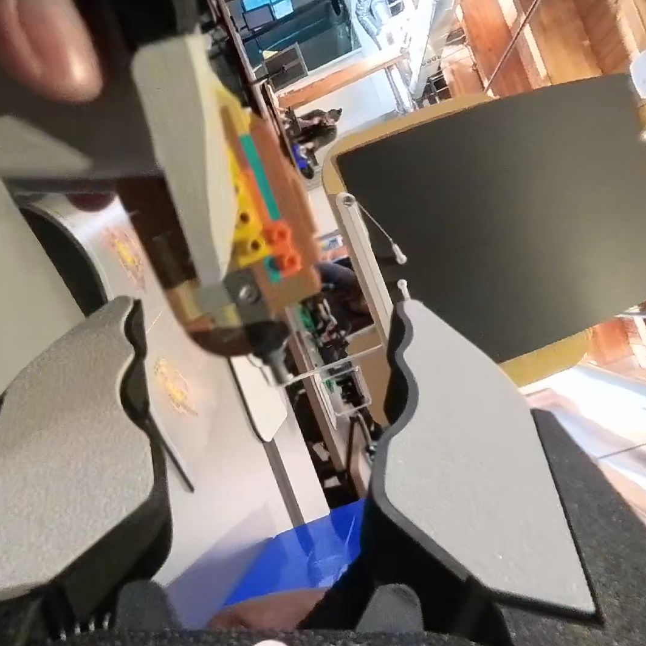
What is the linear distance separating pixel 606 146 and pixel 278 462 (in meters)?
0.564

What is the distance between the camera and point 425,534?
6.9 cm

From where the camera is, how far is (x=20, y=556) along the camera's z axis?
0.194 feet

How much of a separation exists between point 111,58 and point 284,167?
0.172 ft

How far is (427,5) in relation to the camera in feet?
16.243

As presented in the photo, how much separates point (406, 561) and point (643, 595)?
0.029 m

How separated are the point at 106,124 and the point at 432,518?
0.097 meters

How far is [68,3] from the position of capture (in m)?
0.085

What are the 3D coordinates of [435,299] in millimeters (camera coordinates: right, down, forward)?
(123, -24, 574)

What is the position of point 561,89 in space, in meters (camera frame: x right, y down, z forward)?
(0.287, -0.285, 0.645)

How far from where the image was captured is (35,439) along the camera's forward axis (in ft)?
0.248

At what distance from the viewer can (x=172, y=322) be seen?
33.9 centimetres

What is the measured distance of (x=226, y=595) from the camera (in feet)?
0.946

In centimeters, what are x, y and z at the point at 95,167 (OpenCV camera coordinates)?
(-5.0, -3.3, 10.2)

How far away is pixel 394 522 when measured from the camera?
71mm

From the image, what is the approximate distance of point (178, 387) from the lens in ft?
1.054
